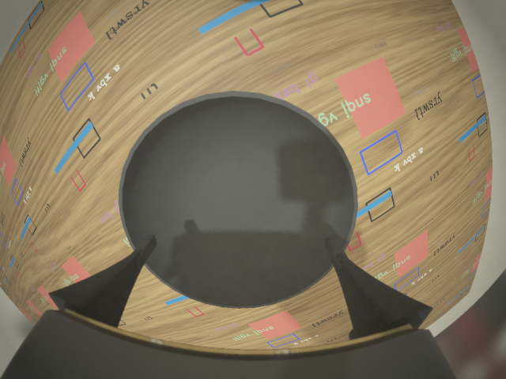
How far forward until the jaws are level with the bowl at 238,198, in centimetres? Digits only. 6.0
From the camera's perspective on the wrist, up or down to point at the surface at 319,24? up
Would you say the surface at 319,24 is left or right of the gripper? right
